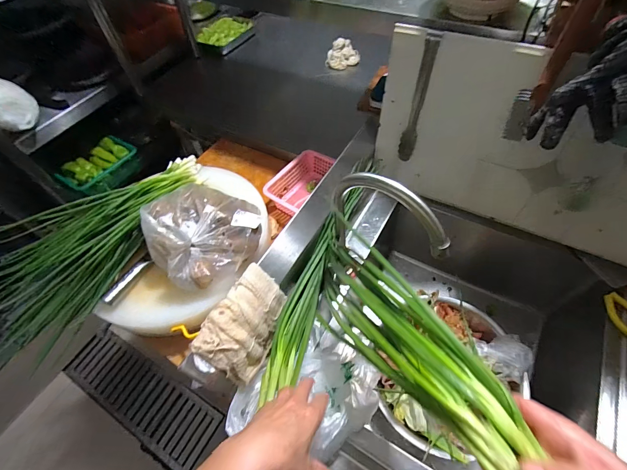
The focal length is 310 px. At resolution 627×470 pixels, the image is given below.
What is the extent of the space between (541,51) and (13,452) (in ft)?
5.90

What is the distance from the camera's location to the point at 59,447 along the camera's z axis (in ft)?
3.64

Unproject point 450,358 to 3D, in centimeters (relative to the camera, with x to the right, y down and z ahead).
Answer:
(12.0, 10.8, 27.2)

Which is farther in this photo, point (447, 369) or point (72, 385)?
point (72, 385)

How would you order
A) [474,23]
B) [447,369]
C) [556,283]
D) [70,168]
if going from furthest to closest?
[70,168], [556,283], [474,23], [447,369]

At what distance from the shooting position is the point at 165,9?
994mm

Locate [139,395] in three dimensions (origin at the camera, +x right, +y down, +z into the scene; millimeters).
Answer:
(-697, 642, 1257)

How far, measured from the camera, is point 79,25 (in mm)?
871

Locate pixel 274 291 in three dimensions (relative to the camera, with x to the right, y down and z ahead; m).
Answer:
(-0.060, 0.085, 0.475)

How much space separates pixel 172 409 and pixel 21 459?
1.557ft

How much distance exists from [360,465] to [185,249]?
42.8cm

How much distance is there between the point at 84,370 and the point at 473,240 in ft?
4.92

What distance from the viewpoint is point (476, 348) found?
1.978 ft

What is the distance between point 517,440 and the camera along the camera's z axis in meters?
0.22

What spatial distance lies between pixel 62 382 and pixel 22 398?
11.5 cm

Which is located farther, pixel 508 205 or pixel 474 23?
pixel 508 205

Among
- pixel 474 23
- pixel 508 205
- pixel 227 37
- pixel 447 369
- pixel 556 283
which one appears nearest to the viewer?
pixel 447 369

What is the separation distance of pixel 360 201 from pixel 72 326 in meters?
1.29

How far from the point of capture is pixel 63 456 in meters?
1.10

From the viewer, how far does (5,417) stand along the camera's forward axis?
43.95 inches

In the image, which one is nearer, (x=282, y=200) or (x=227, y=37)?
(x=282, y=200)

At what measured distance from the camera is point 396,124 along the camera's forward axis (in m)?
0.59

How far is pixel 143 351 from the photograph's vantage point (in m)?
1.33
